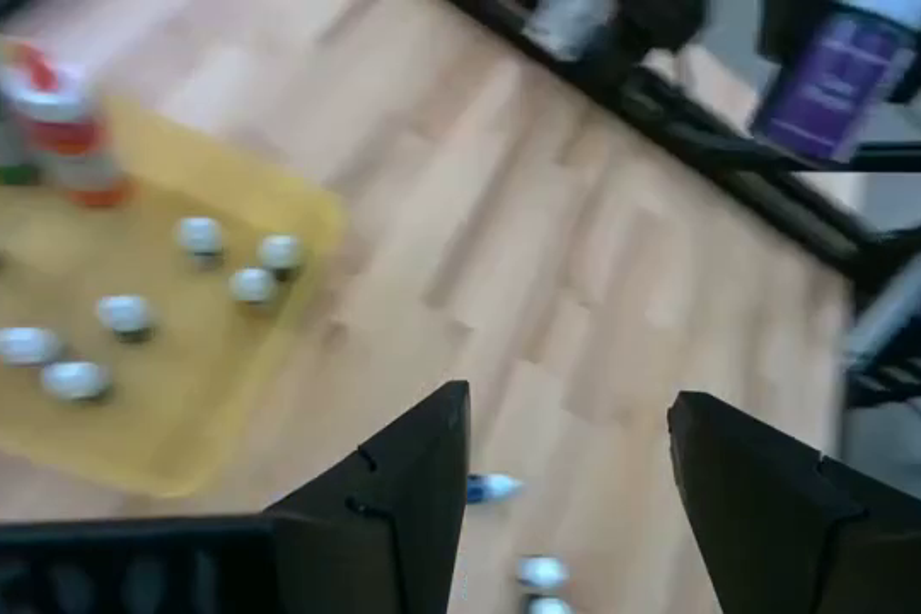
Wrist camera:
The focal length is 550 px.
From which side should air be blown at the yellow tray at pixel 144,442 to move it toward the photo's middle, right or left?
left

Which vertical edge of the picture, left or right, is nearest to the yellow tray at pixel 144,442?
left

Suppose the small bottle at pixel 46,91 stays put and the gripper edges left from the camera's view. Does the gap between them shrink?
yes

